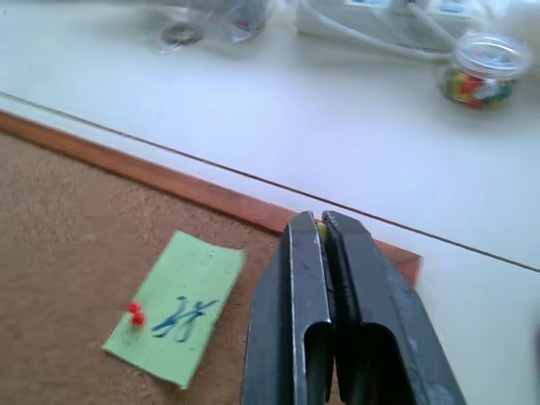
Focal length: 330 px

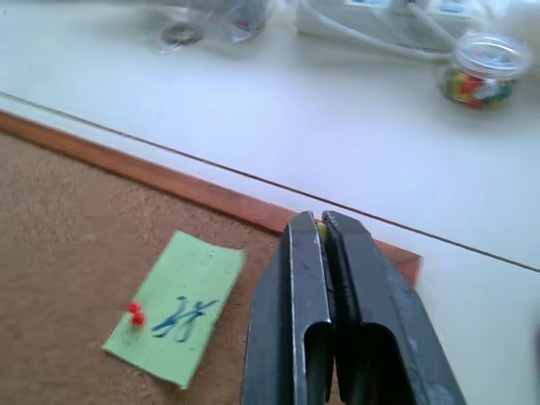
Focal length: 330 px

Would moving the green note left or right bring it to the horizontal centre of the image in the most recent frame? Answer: right
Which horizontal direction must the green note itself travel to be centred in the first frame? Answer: right
